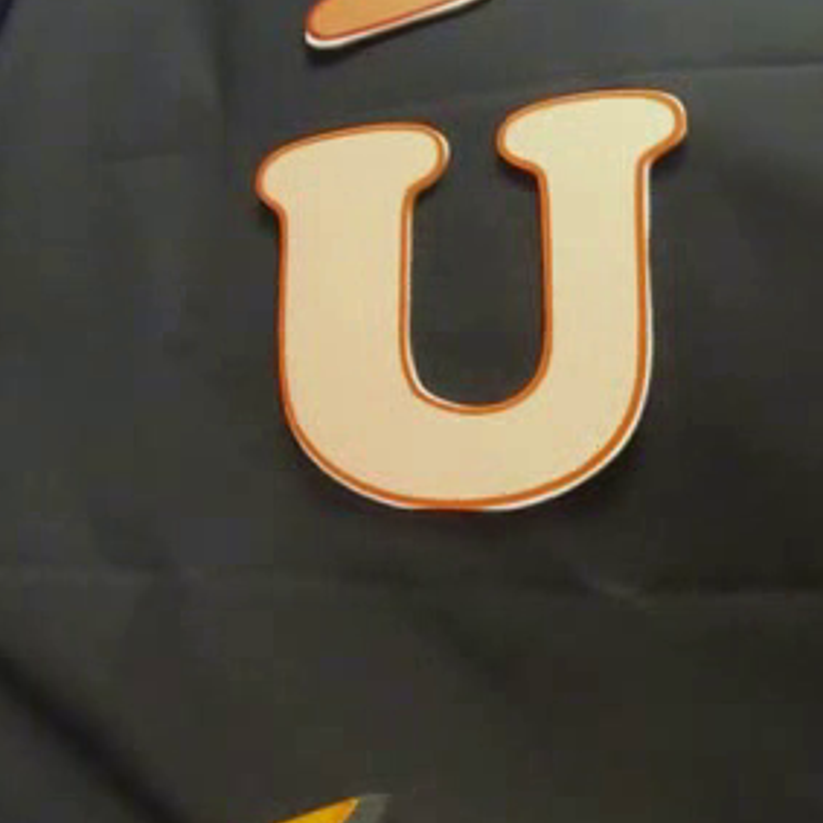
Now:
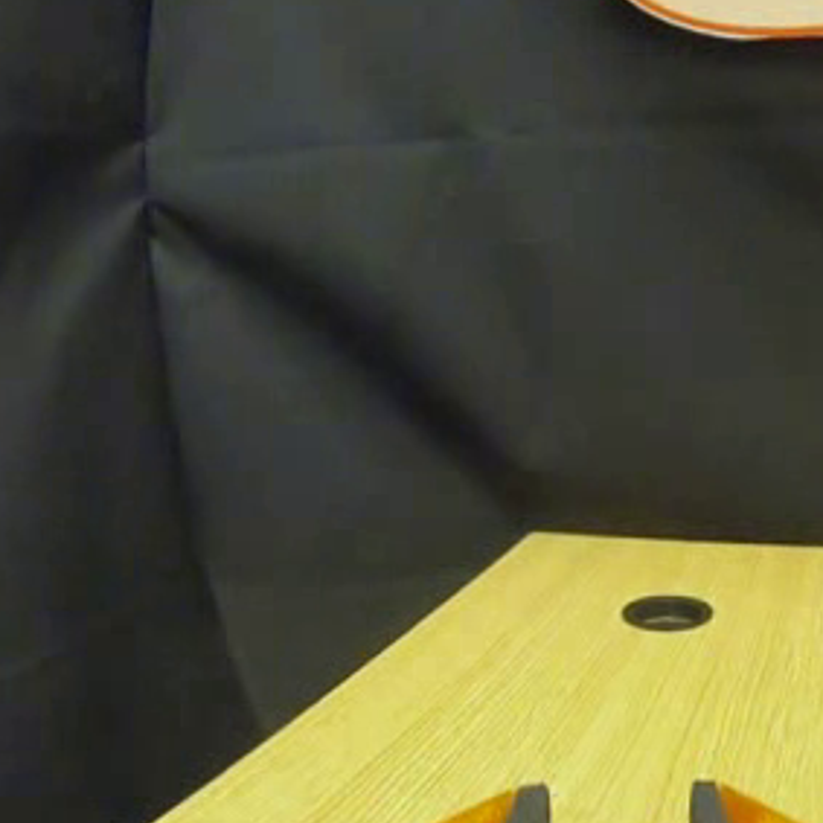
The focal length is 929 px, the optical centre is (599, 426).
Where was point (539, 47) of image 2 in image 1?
[238, 486]
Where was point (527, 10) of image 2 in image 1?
[230, 443]
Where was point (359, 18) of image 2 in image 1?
[80, 438]
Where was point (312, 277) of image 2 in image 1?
[36, 674]
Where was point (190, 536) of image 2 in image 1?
out of view
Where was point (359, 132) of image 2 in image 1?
[76, 548]
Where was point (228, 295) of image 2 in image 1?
out of view
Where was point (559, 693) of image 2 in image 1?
out of view
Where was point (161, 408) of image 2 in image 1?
out of view
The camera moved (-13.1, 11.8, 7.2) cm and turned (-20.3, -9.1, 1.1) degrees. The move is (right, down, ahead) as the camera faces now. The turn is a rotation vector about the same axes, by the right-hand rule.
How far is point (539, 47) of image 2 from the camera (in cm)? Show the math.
Match in image 1: (238, 486)
Lens distortion: too large to triangulate
Estimated depth ≈ 60.5 cm
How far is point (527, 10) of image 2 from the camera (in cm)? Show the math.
Match in image 1: (230, 443)
Lens distortion: too large to triangulate
Estimated depth ≈ 59.7 cm
